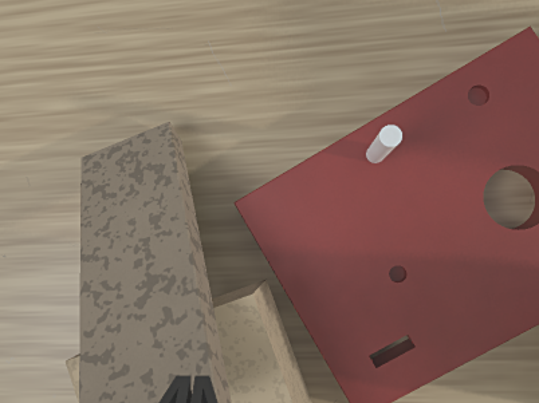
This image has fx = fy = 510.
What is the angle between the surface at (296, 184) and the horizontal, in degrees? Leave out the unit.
0
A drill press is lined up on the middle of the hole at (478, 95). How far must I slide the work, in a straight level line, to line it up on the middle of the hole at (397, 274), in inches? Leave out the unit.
3
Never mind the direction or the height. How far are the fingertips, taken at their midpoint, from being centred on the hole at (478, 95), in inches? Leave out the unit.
5
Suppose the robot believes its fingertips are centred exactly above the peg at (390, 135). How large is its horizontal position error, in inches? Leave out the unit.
3
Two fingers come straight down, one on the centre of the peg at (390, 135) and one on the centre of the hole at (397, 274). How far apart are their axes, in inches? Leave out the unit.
2
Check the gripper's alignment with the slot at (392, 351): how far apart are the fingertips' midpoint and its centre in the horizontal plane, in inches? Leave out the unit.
2
